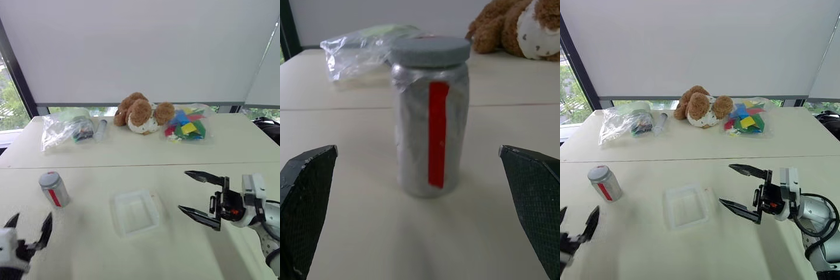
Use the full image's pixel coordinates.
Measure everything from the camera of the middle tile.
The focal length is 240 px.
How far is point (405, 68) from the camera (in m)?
0.130
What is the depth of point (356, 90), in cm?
35.0
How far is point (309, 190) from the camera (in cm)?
7.2
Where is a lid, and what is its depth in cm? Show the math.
Location: (429, 51)
Opposite edges: (391, 52), (469, 52)
Apparent size = 469 − 391 = 78 px
Physical size ≈ 4.2 cm
Depth = focal length × physical size ÷ apparent size = 240 × 4.2 ÷ 78 = 12.9 cm
